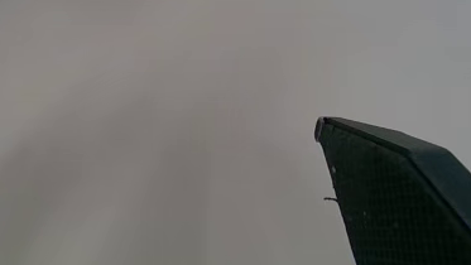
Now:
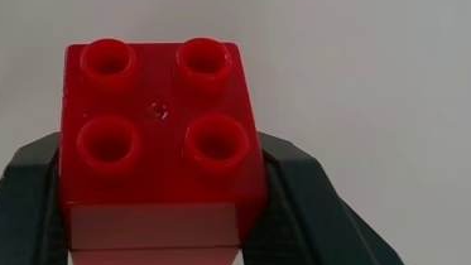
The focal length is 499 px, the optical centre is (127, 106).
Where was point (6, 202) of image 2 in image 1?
on the gripper
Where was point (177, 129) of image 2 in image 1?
moved
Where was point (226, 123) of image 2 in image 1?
moved
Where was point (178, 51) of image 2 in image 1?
moved
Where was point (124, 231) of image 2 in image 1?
on the gripper
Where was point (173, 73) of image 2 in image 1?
moved
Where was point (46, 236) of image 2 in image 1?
on the gripper
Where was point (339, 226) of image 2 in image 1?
on the gripper
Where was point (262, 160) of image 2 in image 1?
on the gripper
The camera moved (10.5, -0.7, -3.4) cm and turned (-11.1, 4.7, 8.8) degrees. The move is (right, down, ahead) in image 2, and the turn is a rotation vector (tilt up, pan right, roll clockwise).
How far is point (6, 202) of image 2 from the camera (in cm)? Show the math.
Same point in image 1: it moves with the camera, so can't triangulate
Depth ≈ 6.8 cm
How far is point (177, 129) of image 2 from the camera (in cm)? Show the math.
Same point in image 1: it moved, so can't triangulate
Depth ≈ 7.8 cm
